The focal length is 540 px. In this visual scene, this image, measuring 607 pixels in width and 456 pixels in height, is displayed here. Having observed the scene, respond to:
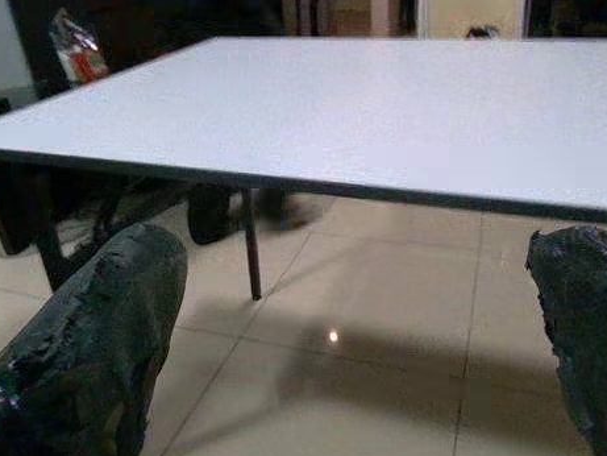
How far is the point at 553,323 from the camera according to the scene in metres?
0.10

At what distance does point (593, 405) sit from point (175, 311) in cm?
7.1

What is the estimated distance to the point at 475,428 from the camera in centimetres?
96.0

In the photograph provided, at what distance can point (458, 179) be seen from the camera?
436 mm

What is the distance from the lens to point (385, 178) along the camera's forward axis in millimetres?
449

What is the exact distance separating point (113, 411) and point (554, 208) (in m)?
0.38

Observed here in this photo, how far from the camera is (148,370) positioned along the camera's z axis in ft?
0.28

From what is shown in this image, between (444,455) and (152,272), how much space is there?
951mm

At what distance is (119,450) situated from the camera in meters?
0.07

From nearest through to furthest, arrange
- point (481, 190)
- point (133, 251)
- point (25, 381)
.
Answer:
point (25, 381)
point (133, 251)
point (481, 190)

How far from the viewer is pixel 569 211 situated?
0.38m

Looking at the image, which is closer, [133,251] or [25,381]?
[25,381]

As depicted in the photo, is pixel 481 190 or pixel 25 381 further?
pixel 481 190

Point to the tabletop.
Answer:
(428, 106)

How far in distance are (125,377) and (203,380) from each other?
1105mm

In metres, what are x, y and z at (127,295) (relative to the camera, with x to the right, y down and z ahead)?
(-0.025, 0.010, 0.078)

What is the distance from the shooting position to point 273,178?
47.6 cm

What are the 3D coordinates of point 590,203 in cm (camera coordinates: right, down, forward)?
(21.2, -1.8, 38.7)
